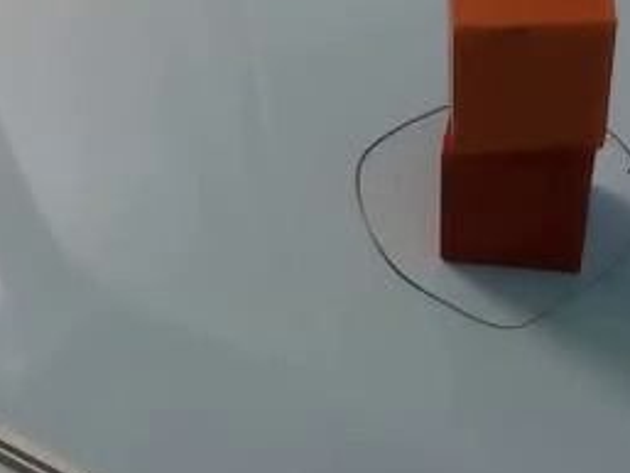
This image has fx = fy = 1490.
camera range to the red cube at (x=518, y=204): 50.5 cm
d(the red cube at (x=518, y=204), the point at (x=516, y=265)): 3.0 cm
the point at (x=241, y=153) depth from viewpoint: 58.0 cm
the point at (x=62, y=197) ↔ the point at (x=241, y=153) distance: 7.0 cm
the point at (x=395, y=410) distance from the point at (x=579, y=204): 9.3 cm
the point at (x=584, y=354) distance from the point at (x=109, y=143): 20.8 cm
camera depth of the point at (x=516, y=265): 52.7 cm
